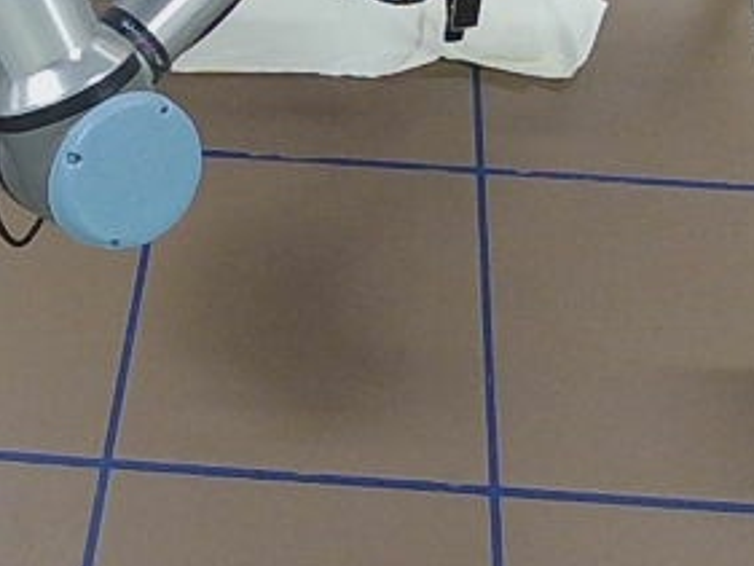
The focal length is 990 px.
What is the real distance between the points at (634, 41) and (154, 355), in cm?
78.2
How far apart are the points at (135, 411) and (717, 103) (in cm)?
84.1
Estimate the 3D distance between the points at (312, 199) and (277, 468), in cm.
33.6
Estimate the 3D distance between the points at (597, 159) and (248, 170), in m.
0.439
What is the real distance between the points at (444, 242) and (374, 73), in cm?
27.3
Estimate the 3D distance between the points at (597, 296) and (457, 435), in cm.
24.1
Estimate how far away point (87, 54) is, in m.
0.687
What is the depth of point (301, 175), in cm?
122.9
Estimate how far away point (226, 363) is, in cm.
108.4
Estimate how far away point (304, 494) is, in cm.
100.2
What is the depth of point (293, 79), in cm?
131.6
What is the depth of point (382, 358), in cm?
109.0
